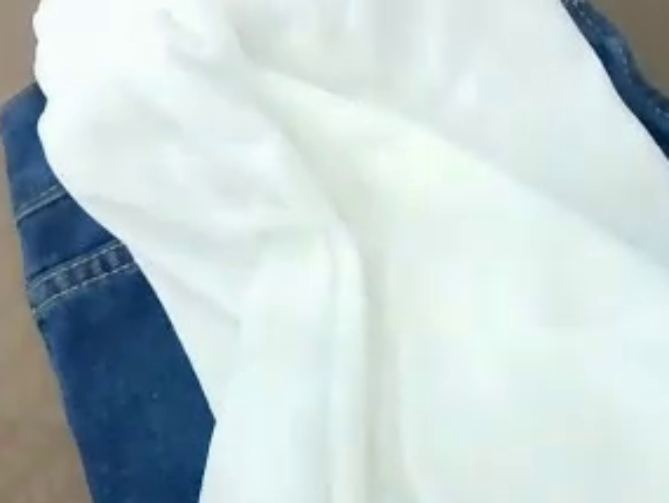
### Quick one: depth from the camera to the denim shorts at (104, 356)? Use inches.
10.9 in.

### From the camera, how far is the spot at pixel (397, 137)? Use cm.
22.4 cm.

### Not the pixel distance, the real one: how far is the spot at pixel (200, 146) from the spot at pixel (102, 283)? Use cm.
7.4 cm.

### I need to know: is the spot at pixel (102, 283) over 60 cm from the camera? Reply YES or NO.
NO.

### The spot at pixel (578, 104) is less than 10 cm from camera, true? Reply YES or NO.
NO.

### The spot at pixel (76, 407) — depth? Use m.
0.276 m.

